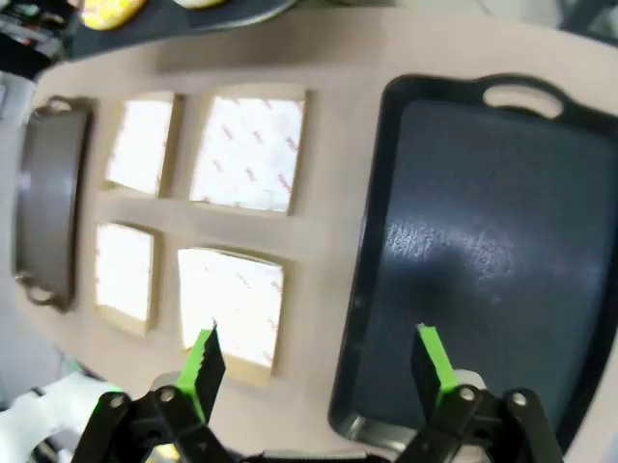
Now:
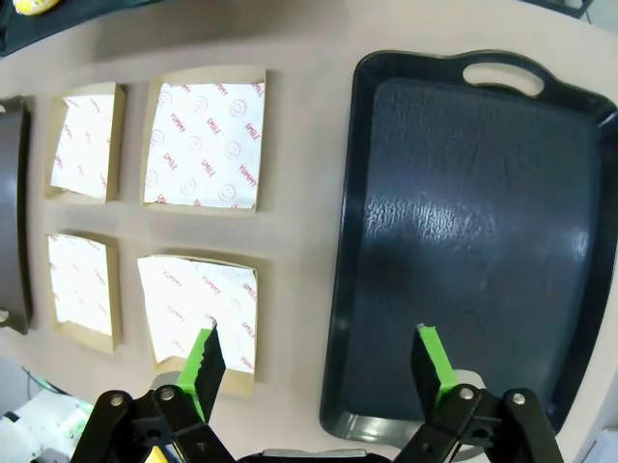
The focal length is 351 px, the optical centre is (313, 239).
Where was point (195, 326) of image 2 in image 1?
[224, 318]
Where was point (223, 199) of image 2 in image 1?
[261, 202]
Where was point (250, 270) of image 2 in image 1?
[279, 268]
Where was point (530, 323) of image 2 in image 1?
[542, 343]
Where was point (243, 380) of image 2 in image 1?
[262, 373]
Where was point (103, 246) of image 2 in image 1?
[150, 236]
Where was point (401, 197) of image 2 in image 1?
[421, 210]
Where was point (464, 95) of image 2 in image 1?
[485, 117]
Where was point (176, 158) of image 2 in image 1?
[223, 164]
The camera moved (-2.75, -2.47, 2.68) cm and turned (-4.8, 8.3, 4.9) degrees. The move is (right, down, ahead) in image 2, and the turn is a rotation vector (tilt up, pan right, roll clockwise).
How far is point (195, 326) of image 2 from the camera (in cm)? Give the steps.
Same point in image 1: (224, 318)
Lens distortion: too large to triangulate
Depth ≈ 37.7 cm
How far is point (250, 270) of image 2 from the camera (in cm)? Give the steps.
Same point in image 1: (279, 268)
Lens distortion: small
Corrected for the turn = (279, 268) rotated by (4.8, -8.3, -4.9) degrees = (228, 244)
Parallax in y = 244 - 270 = -26 px
Pixels from centre = 244 - 239 = 5 px
Depth = (focal length · move down - pixels from centre · move ahead) / parallax = (351 · (-2.47) - 5 · 2.68) / (-26) = (-866.97 - 13.4) / (-26) = -880.37 / (-26) = 33.9 cm
